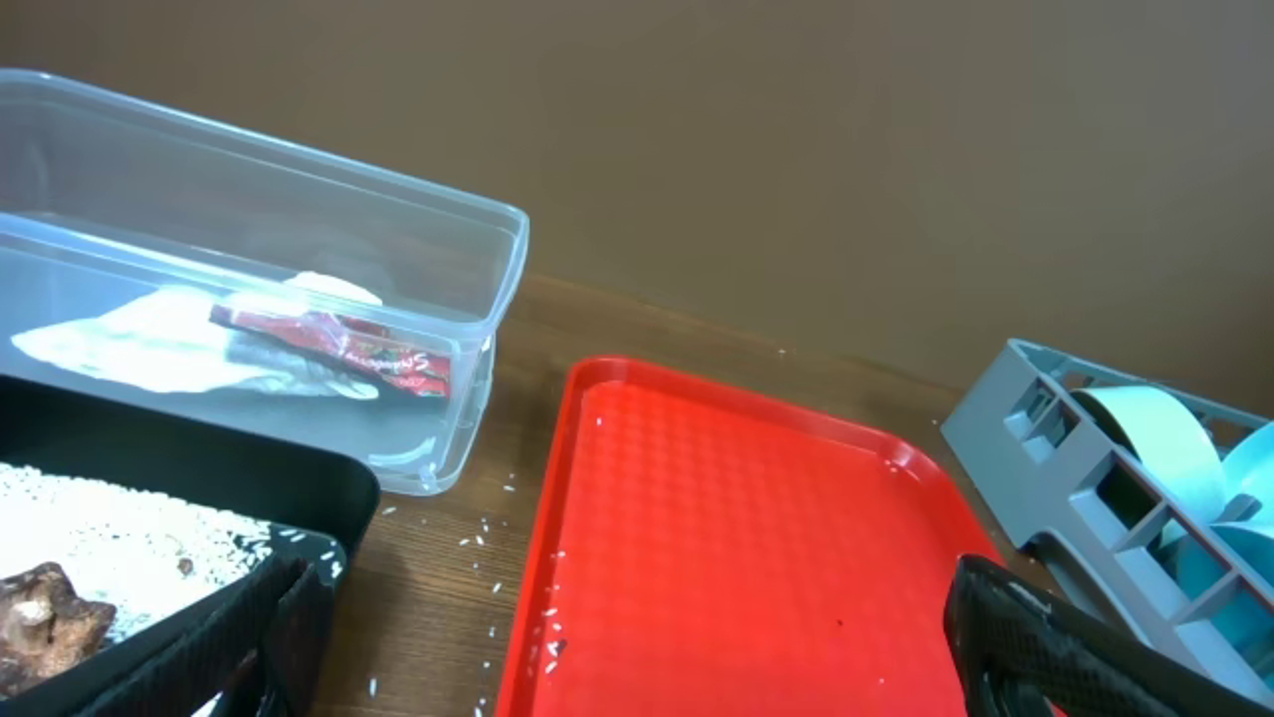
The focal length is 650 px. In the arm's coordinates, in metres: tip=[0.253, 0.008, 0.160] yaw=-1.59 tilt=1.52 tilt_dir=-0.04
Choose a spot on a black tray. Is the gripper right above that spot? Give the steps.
Black tray: at (72, 435)
Spot straight below the gripper: below the picture
Offset right in the picture: about -0.202 m
Offset up in the picture: about 0.154 m
Picture right, in the arm's axes = (cos(yaw), sin(yaw)) = (cos(-1.59), sin(-1.59)) = (-0.019, -1.000)
Picture up, in the arm's axes = (-sin(yaw), cos(yaw)) = (1.000, -0.019)
Move = offset right * picture right + offset up * picture up = -0.202 * (-0.019, -1.000) + 0.154 * (1.000, -0.019) = (0.158, 0.199) m
New position = tip + move = (0.253, 0.008) + (0.158, 0.199) = (0.411, 0.207) m
Distance to move = sqrt(0.158^2 + 0.199^2) = 0.254 m
Lined up (within 0.02 m)? 0.254 >= 0.02, so no
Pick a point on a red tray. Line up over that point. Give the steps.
Red tray: at (753, 530)
Spot straight below the gripper: below the picture
Offset right in the picture: about 0.128 m
Offset up in the picture: about 0.223 m
Picture right, in the arm's axes = (cos(yaw), sin(yaw)) = (cos(-1.59), sin(-1.59)) = (-0.019, -1.000)
Picture up, in the arm's axes = (-sin(yaw), cos(yaw)) = (1.000, -0.019)
Move = offset right * picture right + offset up * picture up = 0.128 * (-0.019, -1.000) + 0.223 * (1.000, -0.019) = (0.221, -0.132) m
New position = tip + move = (0.253, 0.008) + (0.221, -0.132) = (0.474, -0.124) m
Distance to move = sqrt(0.221^2 + (-0.132)^2) = 0.257 m
Already lined up (within 0.02 m)? 0.257 >= 0.02, so no
